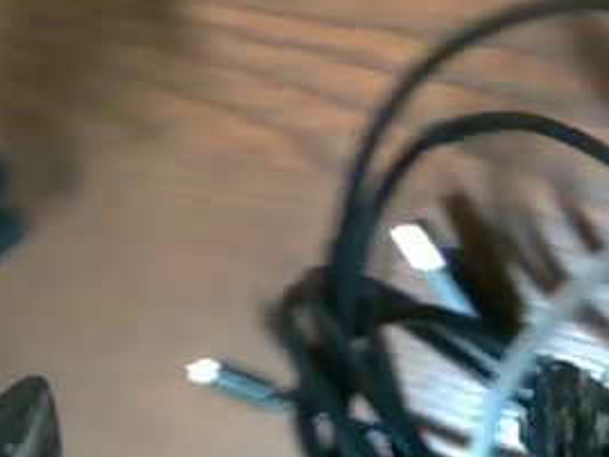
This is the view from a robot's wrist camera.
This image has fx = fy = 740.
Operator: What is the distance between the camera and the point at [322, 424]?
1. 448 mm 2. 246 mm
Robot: 2
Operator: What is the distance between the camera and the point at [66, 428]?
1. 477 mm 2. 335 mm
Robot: 2
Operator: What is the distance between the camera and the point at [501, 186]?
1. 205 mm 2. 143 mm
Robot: 1
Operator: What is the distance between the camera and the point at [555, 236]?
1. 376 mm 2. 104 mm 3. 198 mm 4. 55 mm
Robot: 3
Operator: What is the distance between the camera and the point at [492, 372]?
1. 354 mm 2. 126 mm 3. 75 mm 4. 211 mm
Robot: 4
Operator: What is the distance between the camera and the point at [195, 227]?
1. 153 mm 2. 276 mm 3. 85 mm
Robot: 2
